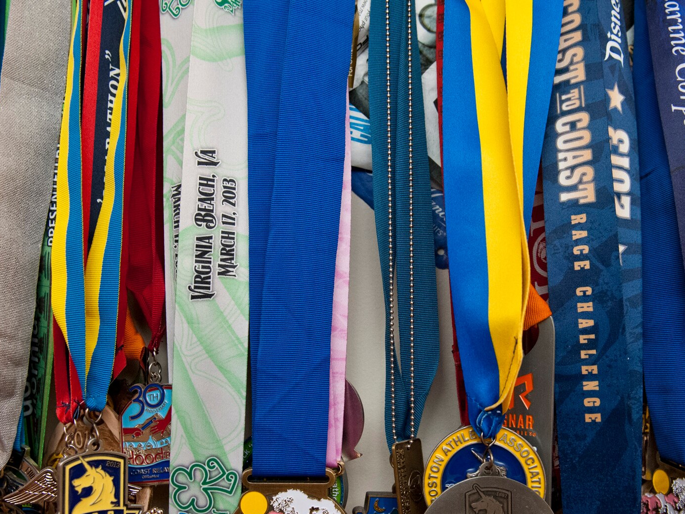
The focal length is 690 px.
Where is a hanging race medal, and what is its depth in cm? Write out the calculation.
Location: (470, 461)
Edges: (427, 463), (550, 468)
Apparent size = sqrt((550 - 427)**2 + (468 - 463)**2) = 123 px
Actual size ~ 6.0 cm
Depth = focal length * actual size / apparent size = 690 * 6.0 / 123 = 33.7 cm
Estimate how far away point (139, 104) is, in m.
0.388
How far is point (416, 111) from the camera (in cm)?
37.4
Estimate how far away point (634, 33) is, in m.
0.391
